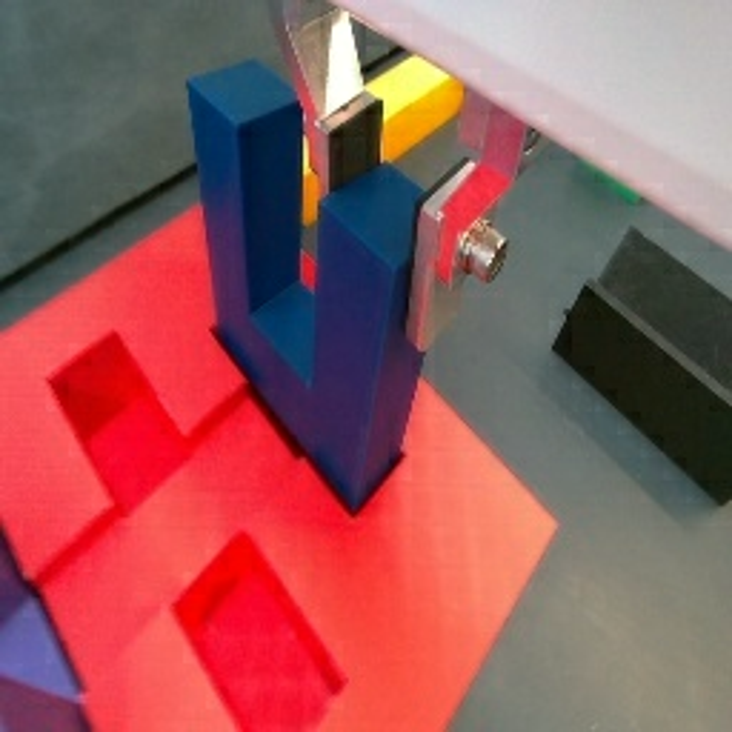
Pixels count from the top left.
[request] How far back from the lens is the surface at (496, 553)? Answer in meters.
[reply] It's roughly 0.185 meters from the lens.
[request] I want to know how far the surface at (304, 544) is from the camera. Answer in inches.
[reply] 7.1 inches or so.
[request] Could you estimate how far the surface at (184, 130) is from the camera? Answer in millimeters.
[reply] Around 349 millimeters.
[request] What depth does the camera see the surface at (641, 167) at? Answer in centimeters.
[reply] Estimated at 6.1 centimeters.
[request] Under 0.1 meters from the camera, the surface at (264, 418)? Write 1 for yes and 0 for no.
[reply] 0
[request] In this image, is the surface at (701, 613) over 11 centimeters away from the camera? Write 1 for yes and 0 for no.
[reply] 1
